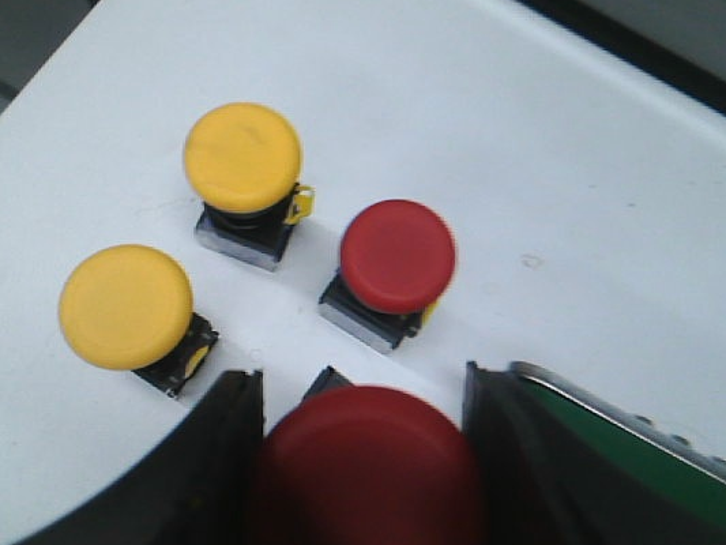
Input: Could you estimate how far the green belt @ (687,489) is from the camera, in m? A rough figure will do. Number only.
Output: 0.21
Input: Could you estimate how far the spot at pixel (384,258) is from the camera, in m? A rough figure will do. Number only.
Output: 0.21
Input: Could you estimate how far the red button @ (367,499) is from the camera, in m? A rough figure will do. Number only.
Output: 0.10
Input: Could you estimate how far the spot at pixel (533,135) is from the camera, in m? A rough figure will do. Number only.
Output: 0.32
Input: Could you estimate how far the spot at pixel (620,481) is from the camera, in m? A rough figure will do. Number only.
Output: 0.09
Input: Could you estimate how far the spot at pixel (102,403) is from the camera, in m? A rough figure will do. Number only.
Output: 0.26
